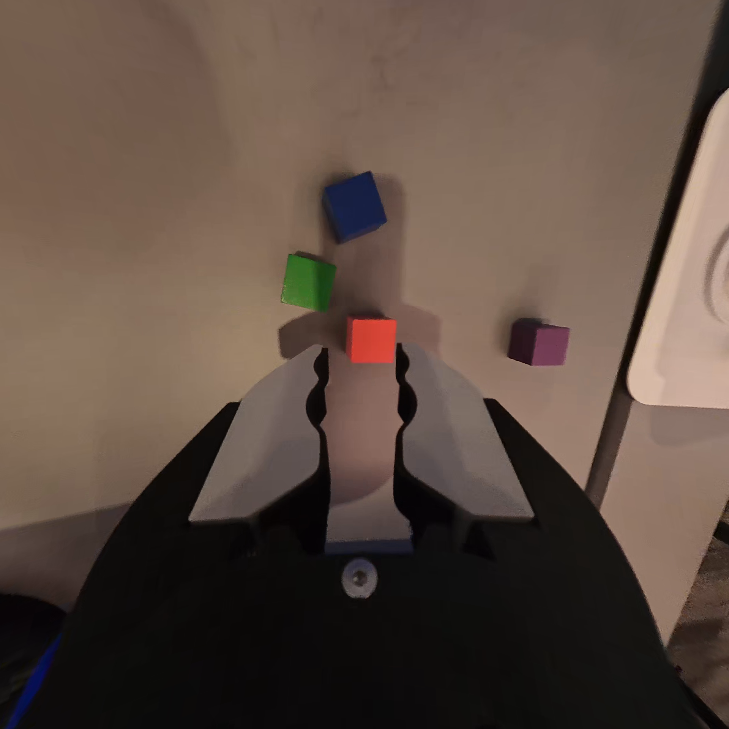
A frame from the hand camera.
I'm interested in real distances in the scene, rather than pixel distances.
The vector from the spot at pixel (15, 256) to the spot at pixel (527, 216) has a length of 11 inches.
The vector from the spot at pixel (446, 115) to the spot at pixel (309, 414) has a length of 7 inches.
The vector from the spot at pixel (107, 726) to the spot at pixel (723, 538) has a length of 37 inches.
